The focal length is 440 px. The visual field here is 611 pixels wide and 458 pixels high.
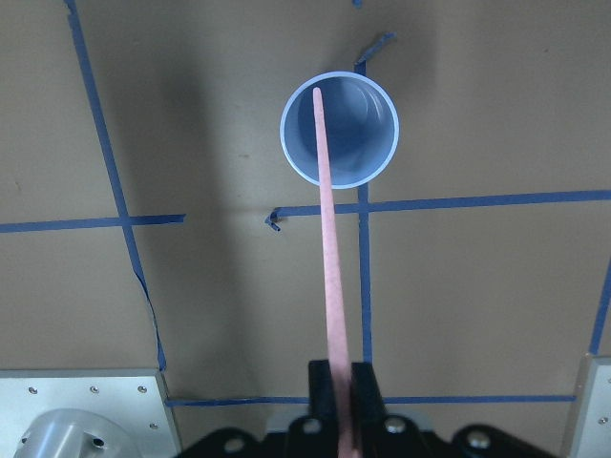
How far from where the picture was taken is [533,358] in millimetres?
488

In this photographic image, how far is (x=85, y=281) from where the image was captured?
48.6cm

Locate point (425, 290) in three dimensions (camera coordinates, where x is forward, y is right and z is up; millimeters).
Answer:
(462, 122, -64)

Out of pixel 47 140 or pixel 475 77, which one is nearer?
pixel 475 77

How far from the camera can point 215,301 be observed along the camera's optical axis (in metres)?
0.48

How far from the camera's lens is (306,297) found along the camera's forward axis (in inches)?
18.70

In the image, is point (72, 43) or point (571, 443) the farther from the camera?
point (571, 443)

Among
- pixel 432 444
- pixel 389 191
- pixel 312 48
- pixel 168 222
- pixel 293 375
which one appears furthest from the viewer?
pixel 293 375

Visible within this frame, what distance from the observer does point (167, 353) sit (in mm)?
520

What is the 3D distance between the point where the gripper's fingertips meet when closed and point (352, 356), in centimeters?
35.5

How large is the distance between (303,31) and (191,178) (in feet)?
0.56

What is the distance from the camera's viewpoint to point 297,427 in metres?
0.11

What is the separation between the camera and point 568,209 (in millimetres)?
417

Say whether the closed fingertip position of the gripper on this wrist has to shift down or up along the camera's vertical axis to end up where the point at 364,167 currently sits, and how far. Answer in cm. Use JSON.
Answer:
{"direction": "up", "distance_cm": 10.3}

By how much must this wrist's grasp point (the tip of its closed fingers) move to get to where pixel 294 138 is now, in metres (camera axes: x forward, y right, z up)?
(0.168, -0.021, 0.124)

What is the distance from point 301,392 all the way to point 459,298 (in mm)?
218

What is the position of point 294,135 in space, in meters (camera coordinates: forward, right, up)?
(0.329, -0.010, 0.069)

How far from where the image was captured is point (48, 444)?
0.52 metres

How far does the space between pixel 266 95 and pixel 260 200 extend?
0.10 meters

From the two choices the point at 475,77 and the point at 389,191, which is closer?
the point at 475,77

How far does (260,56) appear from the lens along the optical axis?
14.97 inches

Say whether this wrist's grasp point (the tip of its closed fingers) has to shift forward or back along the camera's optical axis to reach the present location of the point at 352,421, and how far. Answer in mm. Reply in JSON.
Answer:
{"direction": "back", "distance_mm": 21}

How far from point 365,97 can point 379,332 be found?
25.2cm

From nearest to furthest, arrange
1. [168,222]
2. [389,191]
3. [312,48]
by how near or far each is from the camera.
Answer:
[312,48] < [389,191] < [168,222]

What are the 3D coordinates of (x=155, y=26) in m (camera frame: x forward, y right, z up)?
(0.376, -0.129, 0.172)

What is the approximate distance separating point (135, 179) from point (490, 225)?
348 mm

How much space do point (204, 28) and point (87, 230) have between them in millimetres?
238
